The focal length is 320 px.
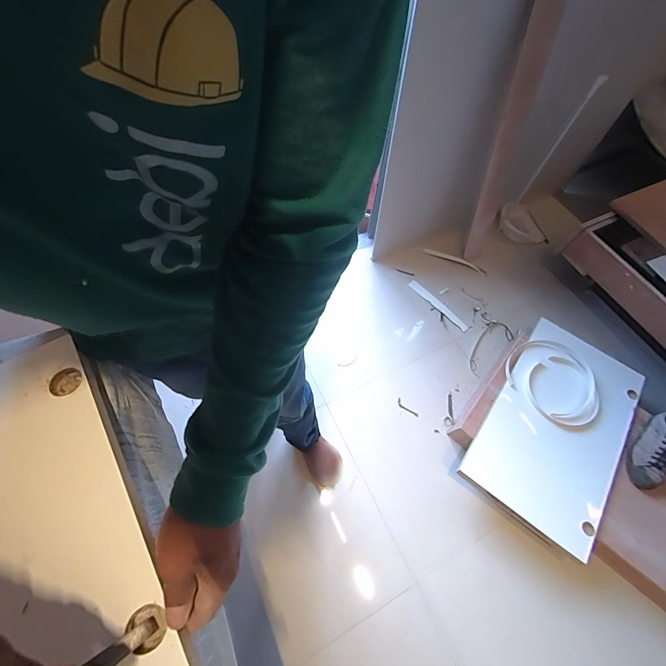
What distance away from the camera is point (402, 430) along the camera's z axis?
113.2cm

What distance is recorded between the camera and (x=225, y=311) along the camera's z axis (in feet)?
0.874

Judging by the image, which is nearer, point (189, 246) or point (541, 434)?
point (189, 246)

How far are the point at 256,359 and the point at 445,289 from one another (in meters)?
1.292

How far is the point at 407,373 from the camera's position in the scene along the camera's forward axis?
1.248 meters

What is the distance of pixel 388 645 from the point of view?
0.846 metres

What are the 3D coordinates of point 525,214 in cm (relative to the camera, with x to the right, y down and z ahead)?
(96.2, -59.3, 157.7)

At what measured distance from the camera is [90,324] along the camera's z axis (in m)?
0.283

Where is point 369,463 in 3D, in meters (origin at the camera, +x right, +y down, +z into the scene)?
(0.125, 0.444, 1.071)

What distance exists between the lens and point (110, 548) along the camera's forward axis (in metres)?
0.303

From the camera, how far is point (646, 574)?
2.734 feet

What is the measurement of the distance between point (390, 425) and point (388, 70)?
107.9 cm

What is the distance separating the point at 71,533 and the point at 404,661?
94.9 centimetres

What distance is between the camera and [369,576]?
0.928 metres

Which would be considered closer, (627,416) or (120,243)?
(120,243)

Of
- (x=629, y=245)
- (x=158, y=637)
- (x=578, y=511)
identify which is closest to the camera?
(x=158, y=637)

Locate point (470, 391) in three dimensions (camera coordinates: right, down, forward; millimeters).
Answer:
(502, 215, 1156)

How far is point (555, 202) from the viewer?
1.623m

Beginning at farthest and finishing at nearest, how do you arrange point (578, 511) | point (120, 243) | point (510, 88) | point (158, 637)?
1. point (510, 88)
2. point (578, 511)
3. point (158, 637)
4. point (120, 243)

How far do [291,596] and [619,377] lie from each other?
1.219 meters

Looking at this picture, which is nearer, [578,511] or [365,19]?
[365,19]

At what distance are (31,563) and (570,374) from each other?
4.424ft

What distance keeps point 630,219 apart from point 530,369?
808 millimetres
